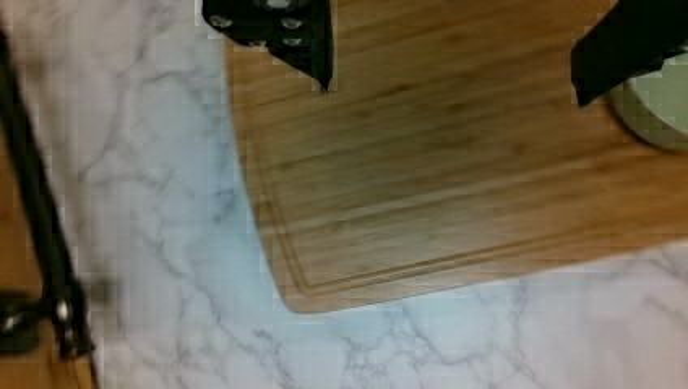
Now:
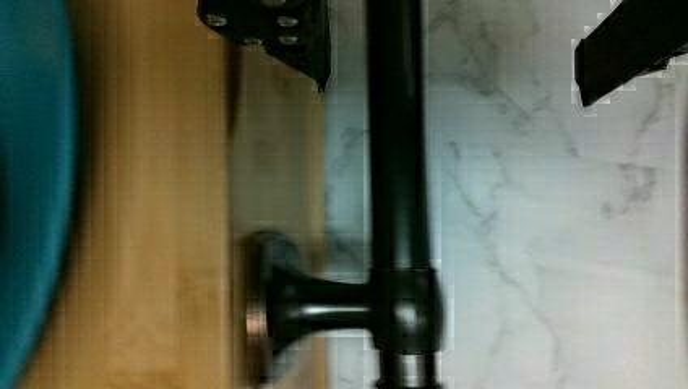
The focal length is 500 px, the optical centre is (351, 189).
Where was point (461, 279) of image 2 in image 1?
[157, 286]
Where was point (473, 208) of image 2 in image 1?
[151, 245]
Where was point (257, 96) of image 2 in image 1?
out of view
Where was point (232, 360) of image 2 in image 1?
out of view
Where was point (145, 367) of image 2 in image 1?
out of view
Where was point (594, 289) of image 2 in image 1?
[223, 263]
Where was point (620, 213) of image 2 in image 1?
[223, 218]
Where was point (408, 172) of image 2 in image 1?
[49, 243]
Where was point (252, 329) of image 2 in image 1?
out of view
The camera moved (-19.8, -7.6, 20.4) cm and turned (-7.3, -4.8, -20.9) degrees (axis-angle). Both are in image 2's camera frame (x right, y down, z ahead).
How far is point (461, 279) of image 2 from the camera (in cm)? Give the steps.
Match in image 1: (157, 286)
Lens distortion: small
Corrected for the turn = (157, 286) rotated by (7.3, 4.8, 20.9) degrees = (195, 156)
Parallax in x = 195 - 461 = -266 px
Pixels from centre = 195 - 351 = -156 px
Depth = (focal length * move right - pixels from centre * move ahead) / parallax = (500 * (-19.8) - (-156) * 20.4) / (-266) = (-9900 - (-3182.4)) / (-266) = -6717.6 / (-266) = 25.3 cm
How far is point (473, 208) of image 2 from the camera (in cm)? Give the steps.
Match in image 1: (151, 245)
Lens distortion: small
Corrected for the turn = (151, 245) rotated by (7.3, 4.8, 20.9) degrees = (202, 116)
Parallax in x = 202 - 473 = -271 px
Pixels from centre = 202 - 351 = -149 px
Depth = (focal length * move right - pixels from centre * move ahead) / parallax = (500 * (-19.8) - (-149) * 20.4) / (-271) = (-9900 - (-3039.6)) / (-271) = -6860.4 / (-271) = 25.3 cm
